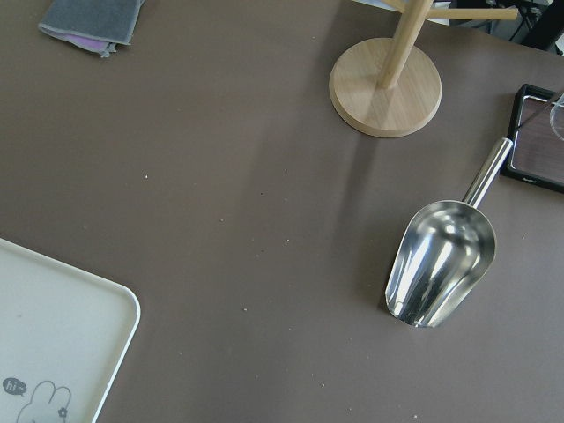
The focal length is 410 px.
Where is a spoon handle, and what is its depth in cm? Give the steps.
Location: (482, 181)
Endpoints: (468, 204), (508, 138)
Span in the image = sqrt((508 - 468)^2 + (204 - 138)^2) = 77 px
Real span ≈ 8.7 cm
Distance = focal length * real span / span in the image = 410 * 8.7 / 77 = 46.3 cm
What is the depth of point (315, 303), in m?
0.47
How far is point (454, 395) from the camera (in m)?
0.44
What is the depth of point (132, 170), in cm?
52.5
